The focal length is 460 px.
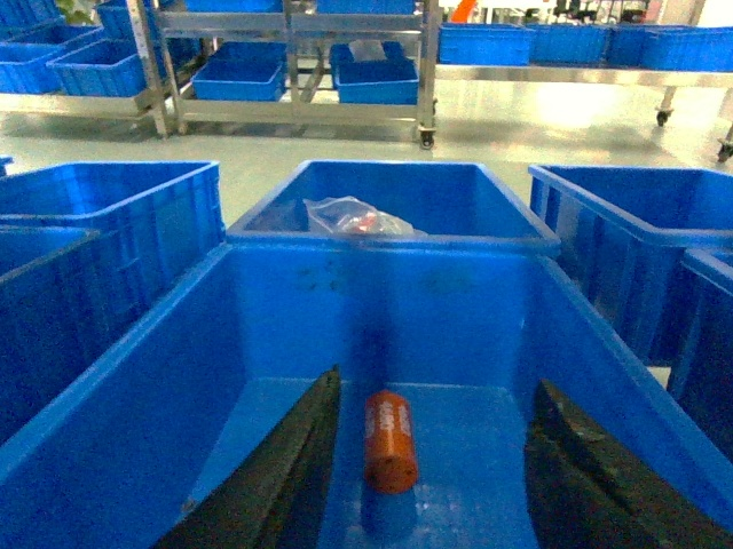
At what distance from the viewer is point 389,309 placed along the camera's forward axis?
1.540ft

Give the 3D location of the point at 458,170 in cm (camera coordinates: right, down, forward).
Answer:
(16.0, -21.8, 87.4)

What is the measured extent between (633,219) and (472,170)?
396mm

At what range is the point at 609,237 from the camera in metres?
0.573

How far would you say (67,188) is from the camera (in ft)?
2.940

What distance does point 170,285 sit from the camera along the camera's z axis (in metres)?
0.692

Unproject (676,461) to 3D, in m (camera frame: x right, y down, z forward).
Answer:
(0.144, 0.084, 0.218)

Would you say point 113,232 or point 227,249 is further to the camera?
point 113,232

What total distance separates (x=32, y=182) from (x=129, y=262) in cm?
40.1

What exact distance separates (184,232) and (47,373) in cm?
37.6

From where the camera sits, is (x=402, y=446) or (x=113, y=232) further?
(x=113, y=232)

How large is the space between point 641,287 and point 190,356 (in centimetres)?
46.6

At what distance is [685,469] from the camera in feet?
0.694

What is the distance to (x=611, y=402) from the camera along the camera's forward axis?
28.4cm

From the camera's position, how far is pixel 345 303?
18.44 inches

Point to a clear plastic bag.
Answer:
[354,214]

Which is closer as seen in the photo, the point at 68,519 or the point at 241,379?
the point at 68,519

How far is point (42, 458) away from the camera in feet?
0.686
